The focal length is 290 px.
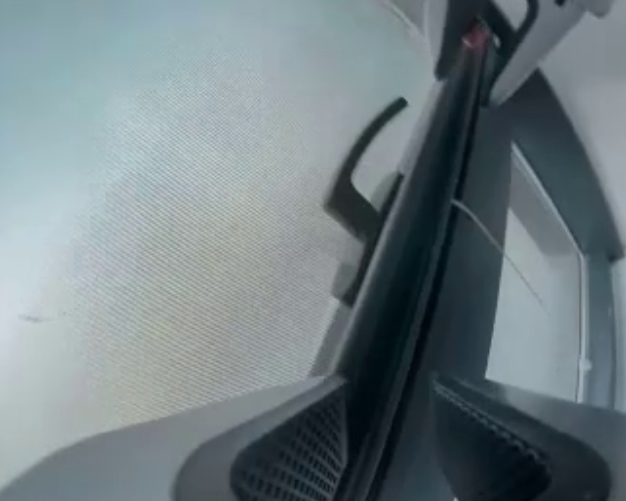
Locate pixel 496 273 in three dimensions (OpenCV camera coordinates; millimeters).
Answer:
(150, 21, 212)

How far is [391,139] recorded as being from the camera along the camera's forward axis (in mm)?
253

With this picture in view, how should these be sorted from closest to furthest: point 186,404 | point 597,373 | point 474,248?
point 186,404 < point 474,248 < point 597,373

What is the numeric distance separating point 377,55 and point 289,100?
164 mm

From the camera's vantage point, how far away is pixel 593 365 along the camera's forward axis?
0.482 meters

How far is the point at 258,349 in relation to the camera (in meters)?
0.187

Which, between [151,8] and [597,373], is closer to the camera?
[151,8]

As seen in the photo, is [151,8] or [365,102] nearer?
[151,8]

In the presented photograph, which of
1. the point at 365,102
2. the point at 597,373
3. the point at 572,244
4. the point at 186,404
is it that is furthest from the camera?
the point at 572,244

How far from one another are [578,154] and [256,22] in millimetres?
624

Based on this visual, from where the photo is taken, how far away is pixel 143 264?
168 mm

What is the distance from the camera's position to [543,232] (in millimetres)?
554

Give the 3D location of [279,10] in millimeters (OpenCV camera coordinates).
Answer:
(-45, -238, 252)

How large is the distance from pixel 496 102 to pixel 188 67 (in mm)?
227

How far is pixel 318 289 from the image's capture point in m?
0.215

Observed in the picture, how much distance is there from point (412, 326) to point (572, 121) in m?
0.593

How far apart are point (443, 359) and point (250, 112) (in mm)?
223

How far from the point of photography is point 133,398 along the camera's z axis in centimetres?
15.0

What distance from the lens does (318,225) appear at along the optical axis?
8.92 inches

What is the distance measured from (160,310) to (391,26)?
1.436 feet

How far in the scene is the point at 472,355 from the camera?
18.0 centimetres

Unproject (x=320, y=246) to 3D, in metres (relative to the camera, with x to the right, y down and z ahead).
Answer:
(0.006, -0.003, 0.223)

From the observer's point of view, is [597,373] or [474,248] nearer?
[474,248]
